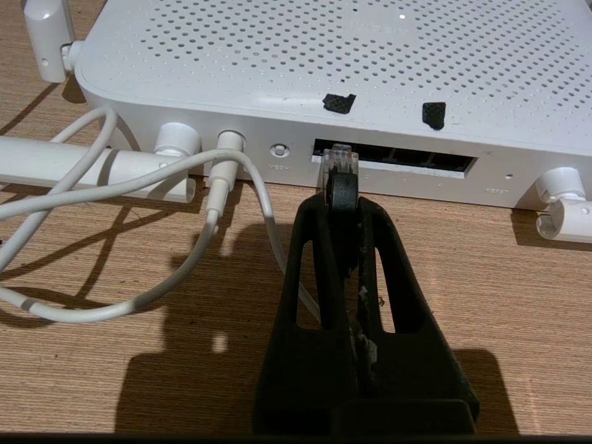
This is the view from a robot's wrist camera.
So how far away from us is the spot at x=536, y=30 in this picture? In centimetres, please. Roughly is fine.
16 centimetres
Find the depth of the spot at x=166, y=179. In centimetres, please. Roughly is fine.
11 centimetres
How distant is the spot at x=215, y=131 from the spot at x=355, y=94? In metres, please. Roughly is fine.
0.05 metres
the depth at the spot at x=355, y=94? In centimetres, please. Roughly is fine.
13 centimetres
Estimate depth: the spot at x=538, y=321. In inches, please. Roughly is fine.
5 inches
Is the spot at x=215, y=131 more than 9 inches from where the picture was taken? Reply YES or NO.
NO
